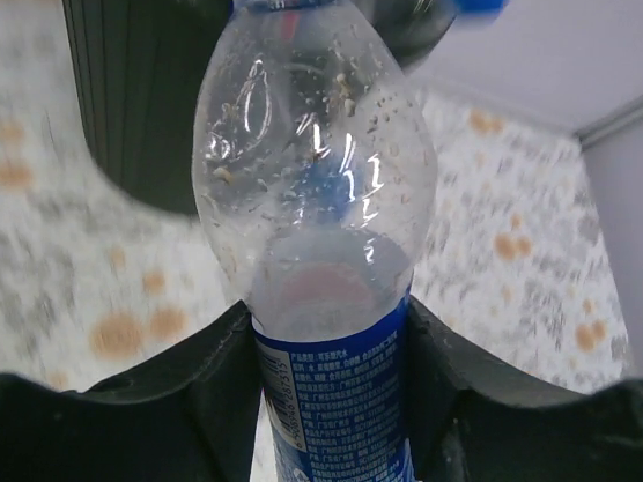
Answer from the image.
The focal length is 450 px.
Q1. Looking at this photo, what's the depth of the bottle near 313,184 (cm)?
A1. Roughly 9.9 centimeters.

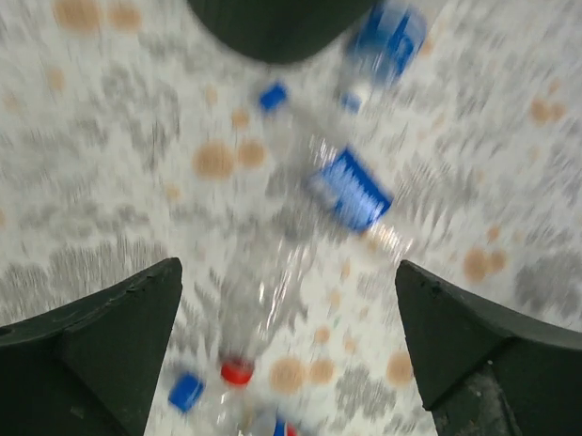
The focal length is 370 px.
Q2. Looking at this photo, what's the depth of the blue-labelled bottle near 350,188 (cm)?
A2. Roughly 36.3 centimeters.

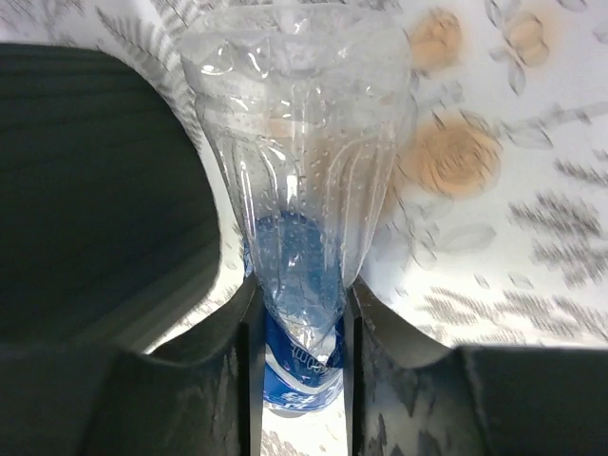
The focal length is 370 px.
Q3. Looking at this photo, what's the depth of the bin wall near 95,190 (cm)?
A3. Roughly 15.1 centimeters.

